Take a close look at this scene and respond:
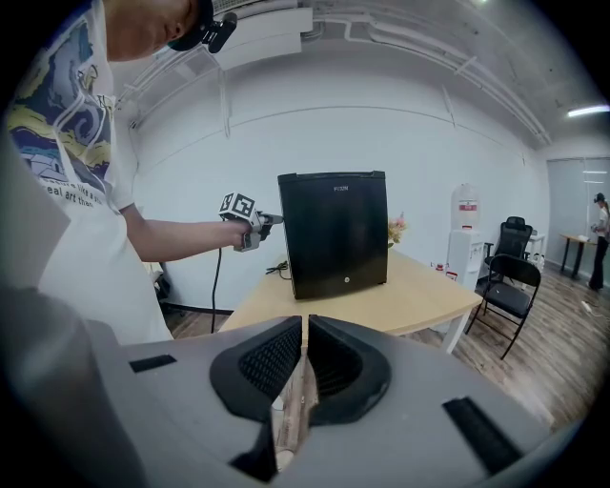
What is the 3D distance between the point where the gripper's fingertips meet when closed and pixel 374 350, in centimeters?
6.3

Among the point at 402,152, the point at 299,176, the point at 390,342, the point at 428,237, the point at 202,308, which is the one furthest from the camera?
the point at 202,308

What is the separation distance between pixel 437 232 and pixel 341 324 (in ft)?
5.801

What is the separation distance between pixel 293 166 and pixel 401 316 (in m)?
1.311

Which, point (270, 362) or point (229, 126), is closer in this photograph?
point (270, 362)

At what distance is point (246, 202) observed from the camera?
36.0 centimetres

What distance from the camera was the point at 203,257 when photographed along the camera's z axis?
1415mm

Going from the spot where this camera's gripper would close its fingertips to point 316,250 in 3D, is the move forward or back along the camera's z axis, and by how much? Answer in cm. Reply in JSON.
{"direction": "forward", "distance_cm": 40.2}

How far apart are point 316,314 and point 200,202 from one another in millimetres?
1573

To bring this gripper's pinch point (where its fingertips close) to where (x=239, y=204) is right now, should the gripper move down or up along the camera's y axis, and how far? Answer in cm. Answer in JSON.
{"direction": "up", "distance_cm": 15.8}

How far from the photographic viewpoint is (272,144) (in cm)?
116.5

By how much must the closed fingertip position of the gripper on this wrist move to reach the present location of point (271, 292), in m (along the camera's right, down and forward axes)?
(-0.161, 0.174, 0.556)

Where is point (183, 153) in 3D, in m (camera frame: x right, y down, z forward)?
(-1.408, -1.045, 1.189)

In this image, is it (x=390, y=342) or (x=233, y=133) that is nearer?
(x=390, y=342)

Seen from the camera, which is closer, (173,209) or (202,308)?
(173,209)

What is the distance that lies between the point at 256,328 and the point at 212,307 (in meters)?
2.022

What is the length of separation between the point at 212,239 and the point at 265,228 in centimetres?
17.6

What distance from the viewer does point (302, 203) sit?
471 mm

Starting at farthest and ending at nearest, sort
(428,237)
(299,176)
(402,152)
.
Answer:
1. (428,237)
2. (402,152)
3. (299,176)

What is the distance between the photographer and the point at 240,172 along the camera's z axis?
1.226 m

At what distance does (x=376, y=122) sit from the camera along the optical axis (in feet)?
3.468

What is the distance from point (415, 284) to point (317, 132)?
1.387 meters

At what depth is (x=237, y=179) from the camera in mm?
1241

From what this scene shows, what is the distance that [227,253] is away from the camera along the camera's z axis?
54.52 inches

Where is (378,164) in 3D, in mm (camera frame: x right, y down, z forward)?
(668, -740, 1142)

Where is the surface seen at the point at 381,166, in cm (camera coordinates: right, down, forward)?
(69.6, -72.4, 114.3)

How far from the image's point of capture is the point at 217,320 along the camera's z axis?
144.7 cm
